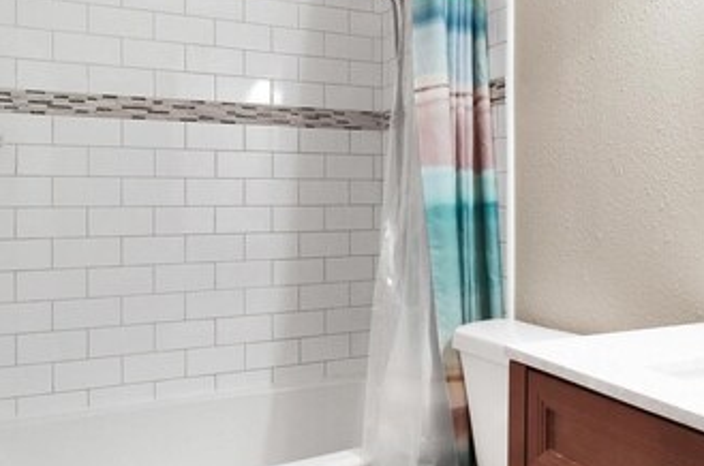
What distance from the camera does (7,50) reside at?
2.26 m

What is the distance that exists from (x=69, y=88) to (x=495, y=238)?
58.6 inches

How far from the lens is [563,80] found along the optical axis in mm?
1639

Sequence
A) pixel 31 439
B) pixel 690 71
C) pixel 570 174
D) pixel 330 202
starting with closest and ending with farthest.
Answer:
pixel 690 71
pixel 570 174
pixel 31 439
pixel 330 202

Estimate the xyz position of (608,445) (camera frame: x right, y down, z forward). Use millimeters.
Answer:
(331, 274, 822)

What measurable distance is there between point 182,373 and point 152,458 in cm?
29

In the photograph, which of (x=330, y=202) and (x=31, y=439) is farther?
(x=330, y=202)

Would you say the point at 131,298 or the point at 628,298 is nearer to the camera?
the point at 628,298

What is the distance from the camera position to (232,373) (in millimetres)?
2524

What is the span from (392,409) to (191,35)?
4.94 feet

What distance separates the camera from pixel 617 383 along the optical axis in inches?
31.3

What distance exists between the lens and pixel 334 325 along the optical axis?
2.66m

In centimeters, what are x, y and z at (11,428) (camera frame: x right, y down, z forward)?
(-103, 60, 222)

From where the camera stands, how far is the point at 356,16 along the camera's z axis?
8.80ft

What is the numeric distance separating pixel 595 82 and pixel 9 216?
6.05 feet

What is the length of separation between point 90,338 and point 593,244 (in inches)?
66.7

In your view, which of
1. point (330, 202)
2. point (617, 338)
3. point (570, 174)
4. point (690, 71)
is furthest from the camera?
point (330, 202)

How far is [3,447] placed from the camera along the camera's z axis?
2.19 metres

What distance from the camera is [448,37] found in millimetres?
1827

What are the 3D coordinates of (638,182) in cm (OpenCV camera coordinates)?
(64, -11, 140)

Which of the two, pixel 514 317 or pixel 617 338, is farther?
pixel 514 317

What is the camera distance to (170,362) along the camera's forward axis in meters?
2.45

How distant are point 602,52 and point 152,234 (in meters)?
1.62
